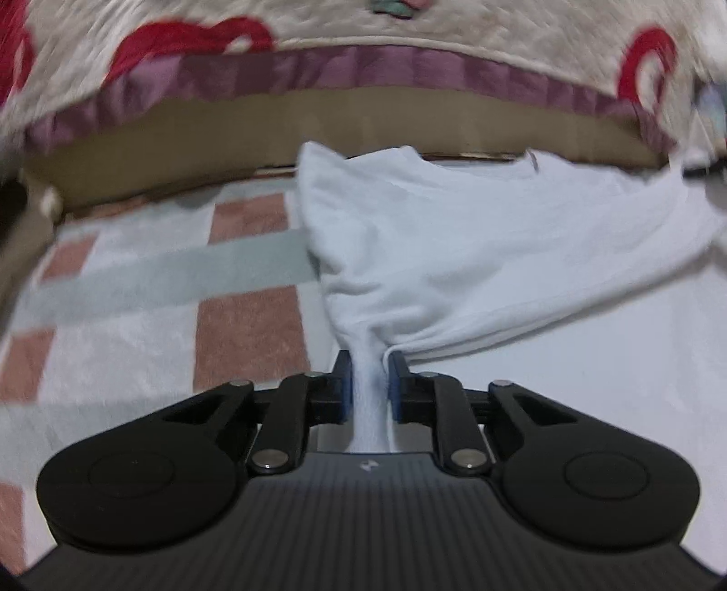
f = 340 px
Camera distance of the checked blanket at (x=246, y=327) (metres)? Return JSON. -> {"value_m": 0.198}
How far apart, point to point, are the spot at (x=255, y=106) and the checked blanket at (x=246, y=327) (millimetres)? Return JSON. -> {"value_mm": 226}
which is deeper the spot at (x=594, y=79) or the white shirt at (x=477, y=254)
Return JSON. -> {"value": "spot at (x=594, y=79)"}
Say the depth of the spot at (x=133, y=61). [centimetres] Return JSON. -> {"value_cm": 20.0}
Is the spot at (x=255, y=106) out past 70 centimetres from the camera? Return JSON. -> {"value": false}
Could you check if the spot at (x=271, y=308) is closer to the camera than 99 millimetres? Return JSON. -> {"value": false}
